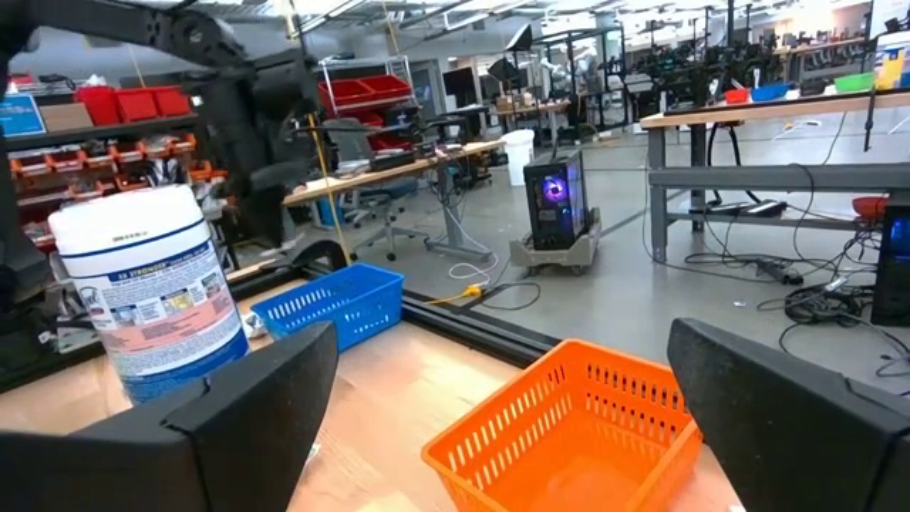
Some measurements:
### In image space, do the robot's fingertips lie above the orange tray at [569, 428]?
yes

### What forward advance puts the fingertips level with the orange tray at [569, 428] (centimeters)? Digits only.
18.1

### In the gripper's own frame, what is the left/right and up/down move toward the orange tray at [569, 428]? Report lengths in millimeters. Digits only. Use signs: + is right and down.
[72, 184]

